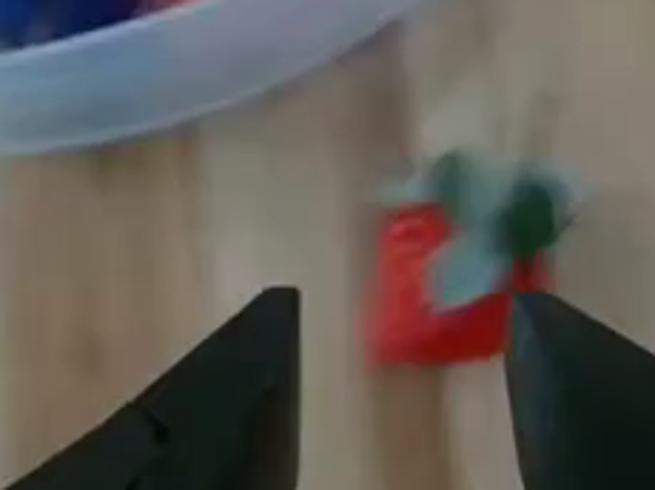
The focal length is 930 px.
Operator: How broad is the toy strawberry at pixel (479, 215)?
Robot: I'd put it at 1.2 in.
Operator: Measure the toy strawberry at pixel (479, 215) to the red strawberry at pixel (422, 334), straight line.
Robot: Approximately 1.0 in.
Operator: Give me the depth of the toy strawberry at pixel (479, 215).
Robot: About 6.7 in from the camera.
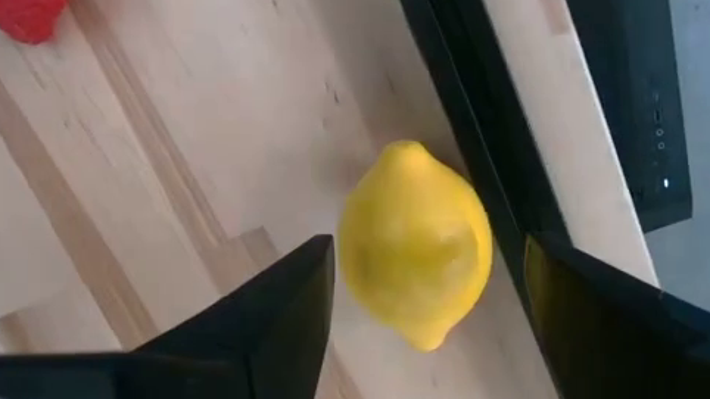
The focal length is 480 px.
Operator: How broad is the lemon?
Robot: I'd put it at 1.7 in.
Operator: Give me the depth of the lemon.
Robot: About 4.7 in from the camera.
